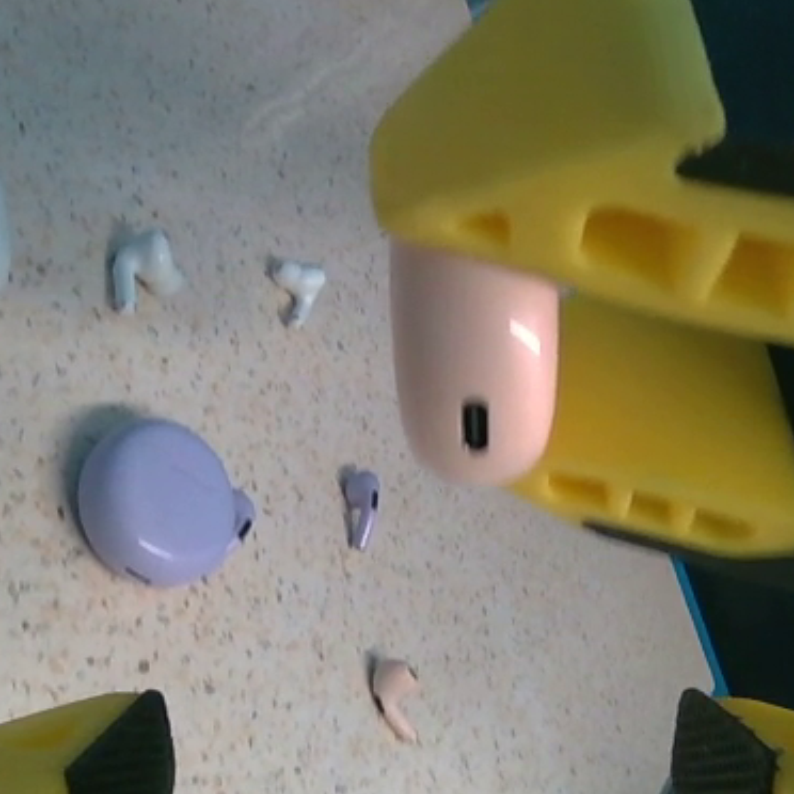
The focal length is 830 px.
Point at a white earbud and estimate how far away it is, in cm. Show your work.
Location: (144, 259)
Edges: (114, 284), (172, 256)
Apparent size = sqrt((172 - 114)**2 + (284 - 256)**2) = 64 px
Physical size ~ 2.1 cm
Distance from the camera = focal length * physical size / apparent size = 830 * 2.1 / 64 = 27.2 cm
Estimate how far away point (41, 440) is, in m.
0.228
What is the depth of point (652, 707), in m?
0.540
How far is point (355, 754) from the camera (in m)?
0.291
